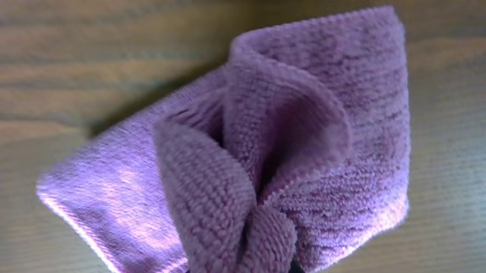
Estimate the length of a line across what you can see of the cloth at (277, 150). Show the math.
Actual span ≈ 18.5 cm
Endpoints: (39, 194), (409, 127)
Span in pixels = √((409 − 39)² + (194 − 127)²) = 376 px
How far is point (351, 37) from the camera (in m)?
0.10
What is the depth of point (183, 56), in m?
0.13
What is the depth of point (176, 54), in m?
0.13
